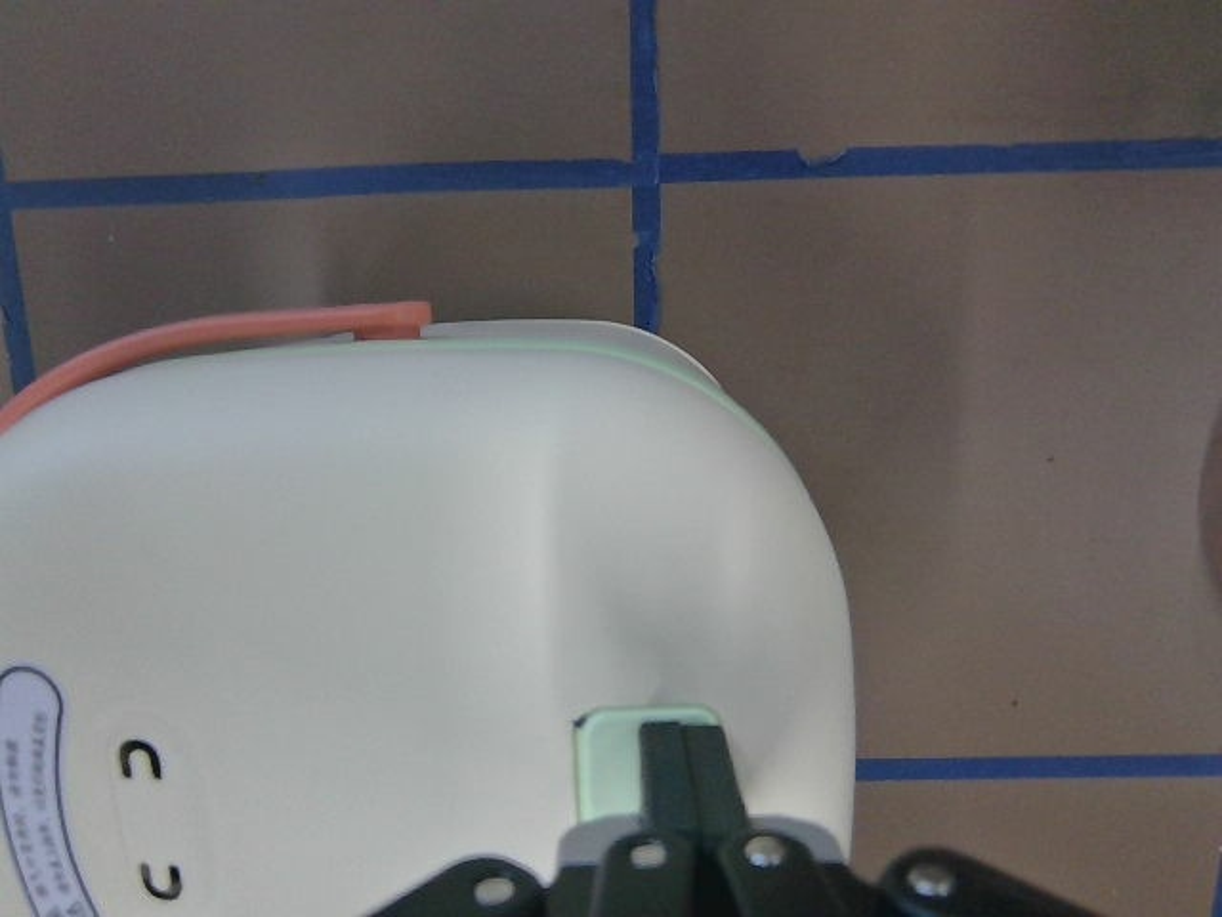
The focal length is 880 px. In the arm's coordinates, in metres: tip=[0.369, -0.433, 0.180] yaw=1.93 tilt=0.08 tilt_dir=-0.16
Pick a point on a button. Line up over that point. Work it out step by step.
Button: at (615, 751)
Spot straight below the gripper: (666, 529)
Gap right in the image ≈ -0.012 m
Gap up in the image ≈ 0.006 m, after correcting for the viewing angle (in raw pixels, the point is below the landing spot)
Image right, in the arm's axes = (cos(yaw), sin(yaw)) = (cos(1.93), sin(1.93)) = (-0.352, 0.936)
Image up, in the arm's axes = (-sin(yaw), cos(yaw)) = (-0.936, -0.352)
Move = gap right * image right + gap up * image up = -0.012 * (-0.352, 0.936) + 0.006 * (-0.936, -0.352) = (-0.001, -0.013) m
Target = tip + move = (0.369, -0.433) + (-0.001, -0.013) = (0.368, -0.446) m
Length of the move = sqrt((-0.001)^2 + (-0.013)^2) = 0.013 m
Lined up to begin with (within 0.02 m)? 0.013 < 0.02, so yes
